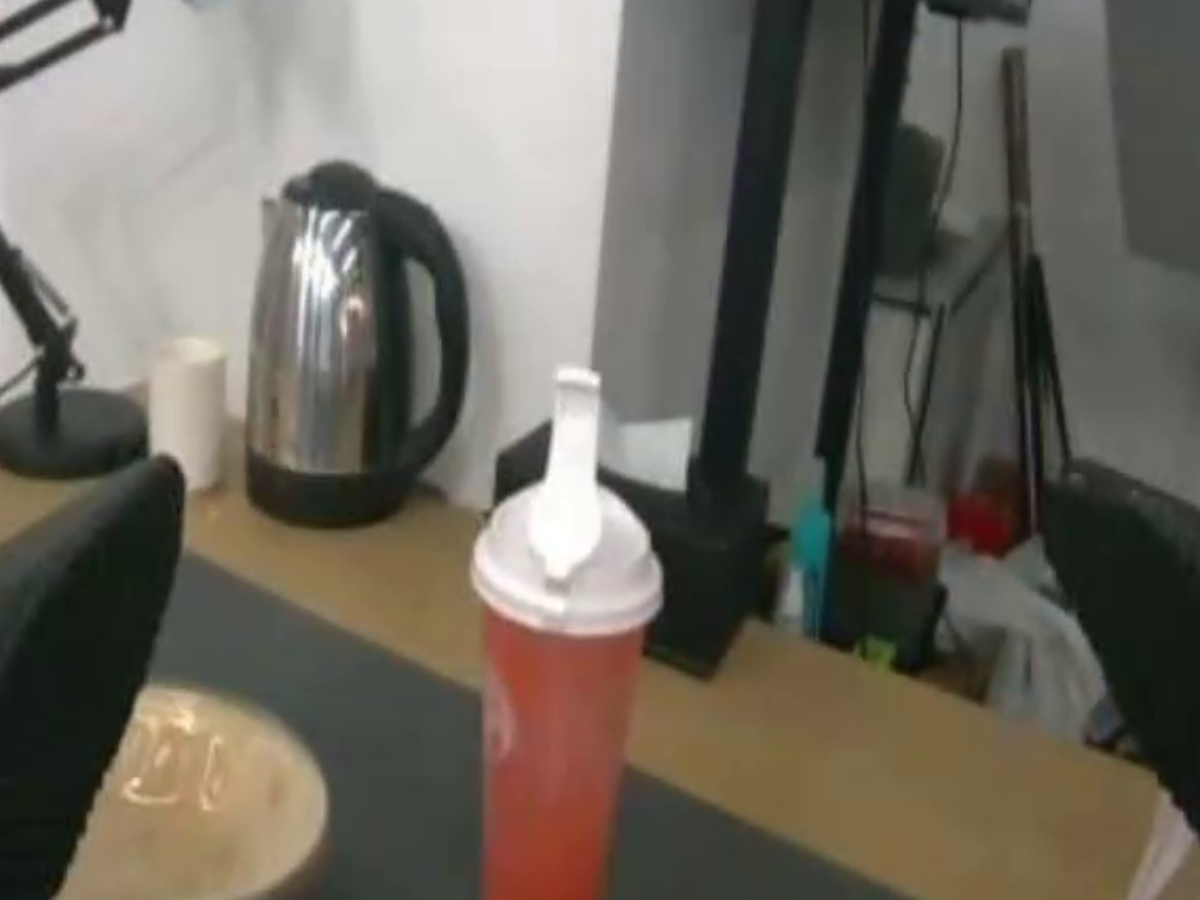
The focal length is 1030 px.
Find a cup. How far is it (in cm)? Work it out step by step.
Position in the image: (569, 582)
Edges: (485, 691), (637, 687)
Size in pixels = √((637 − 485)² + (691 − 687)²) = 152 px
True size ≈ 7.0 cm
Depth = focal length × true size ÷ size in pixels = 1030 × 7.0 ÷ 152 = 47.4 cm
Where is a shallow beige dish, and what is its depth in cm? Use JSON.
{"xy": [210, 803], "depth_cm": 55.4}
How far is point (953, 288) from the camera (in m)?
1.850
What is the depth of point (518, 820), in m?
0.484
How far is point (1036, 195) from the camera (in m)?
2.625
